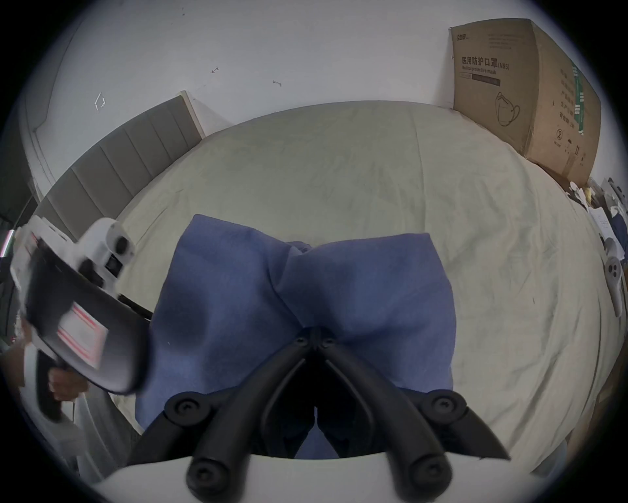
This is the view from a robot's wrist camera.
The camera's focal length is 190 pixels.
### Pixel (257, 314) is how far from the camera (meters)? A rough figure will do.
0.12 m

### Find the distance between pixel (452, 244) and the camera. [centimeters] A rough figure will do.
14 cm

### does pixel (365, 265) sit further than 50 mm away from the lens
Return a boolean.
True

